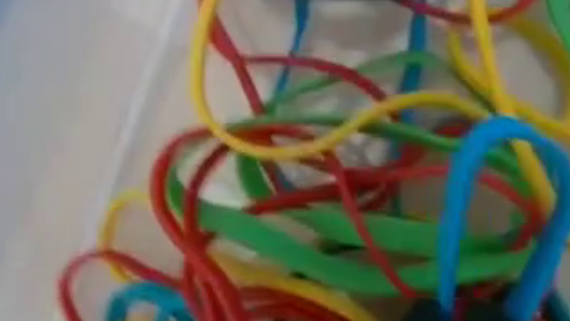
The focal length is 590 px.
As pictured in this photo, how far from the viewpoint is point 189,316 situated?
13.2 cm

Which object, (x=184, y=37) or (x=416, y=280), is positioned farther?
(x=184, y=37)

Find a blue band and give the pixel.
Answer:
[454, 214]

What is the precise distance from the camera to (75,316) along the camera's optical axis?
152mm

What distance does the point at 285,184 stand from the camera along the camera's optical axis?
0.432 ft

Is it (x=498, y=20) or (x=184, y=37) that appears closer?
(x=498, y=20)

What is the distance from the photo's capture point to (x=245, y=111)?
14.1cm

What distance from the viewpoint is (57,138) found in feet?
0.505

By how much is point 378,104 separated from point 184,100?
0.048 m

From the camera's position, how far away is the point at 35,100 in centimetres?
15.5

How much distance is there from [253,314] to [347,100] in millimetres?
51

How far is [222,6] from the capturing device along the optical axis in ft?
0.468

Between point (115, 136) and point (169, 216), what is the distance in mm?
35

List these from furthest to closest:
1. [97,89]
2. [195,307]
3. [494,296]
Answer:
[97,89] → [195,307] → [494,296]

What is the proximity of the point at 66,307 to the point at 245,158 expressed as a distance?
0.063 metres

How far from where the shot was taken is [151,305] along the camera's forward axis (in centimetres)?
14.2

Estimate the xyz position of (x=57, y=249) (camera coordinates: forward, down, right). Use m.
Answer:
(0.155, 0.023, -0.056)

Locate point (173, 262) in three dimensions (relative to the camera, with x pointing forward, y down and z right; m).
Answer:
(0.146, 0.025, -0.026)
